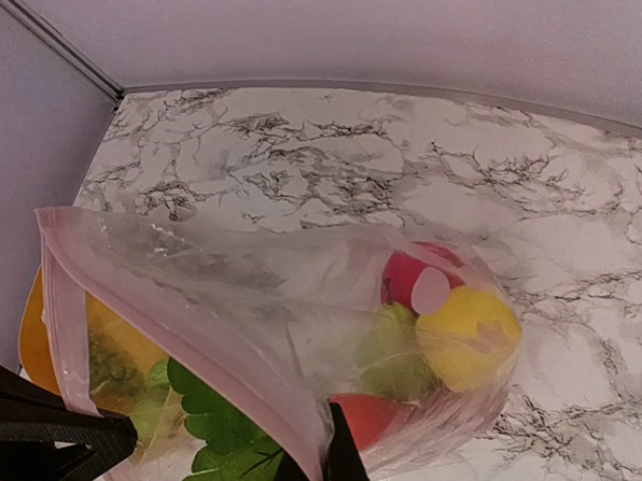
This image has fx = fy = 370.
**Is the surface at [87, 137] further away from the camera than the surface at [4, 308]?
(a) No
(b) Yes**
b

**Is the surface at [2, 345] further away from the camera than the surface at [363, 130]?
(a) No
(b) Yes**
b

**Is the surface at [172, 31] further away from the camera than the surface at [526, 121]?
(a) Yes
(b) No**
a

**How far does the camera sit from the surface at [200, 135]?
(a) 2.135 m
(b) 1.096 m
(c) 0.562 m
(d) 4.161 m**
c

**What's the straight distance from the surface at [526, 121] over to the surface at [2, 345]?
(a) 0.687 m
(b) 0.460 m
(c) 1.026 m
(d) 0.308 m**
c

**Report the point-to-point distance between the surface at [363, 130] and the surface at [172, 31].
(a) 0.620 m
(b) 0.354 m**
b

